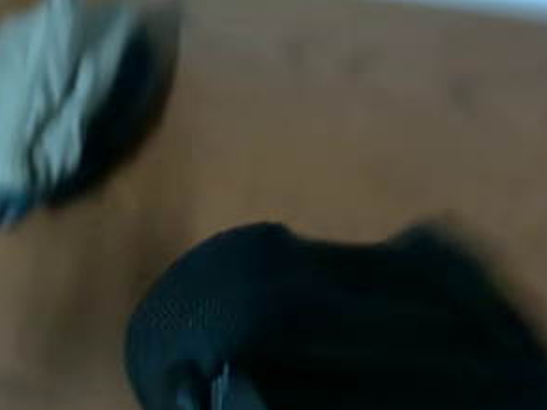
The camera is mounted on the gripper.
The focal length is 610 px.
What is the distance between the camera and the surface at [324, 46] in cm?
The surface at [324, 46] sits about 65.2 cm away.
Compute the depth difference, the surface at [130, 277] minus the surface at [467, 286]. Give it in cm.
Something like 13.3 cm.
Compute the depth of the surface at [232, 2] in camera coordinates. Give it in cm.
It's roughly 76.9 cm from the lens.
